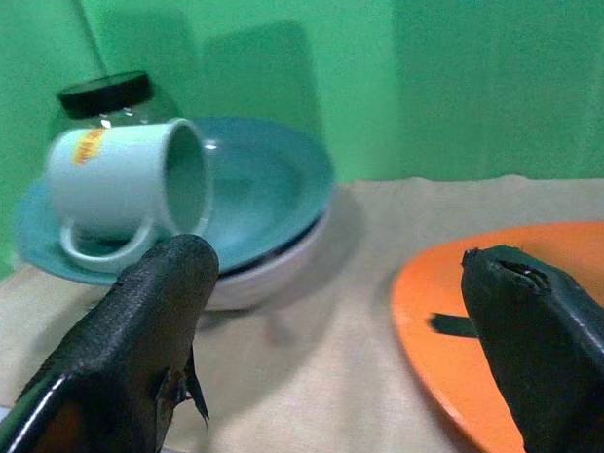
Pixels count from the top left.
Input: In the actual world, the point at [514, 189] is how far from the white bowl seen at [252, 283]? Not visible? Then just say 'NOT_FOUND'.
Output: 27.0 centimetres.
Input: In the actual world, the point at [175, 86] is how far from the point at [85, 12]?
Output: 12.3 centimetres.
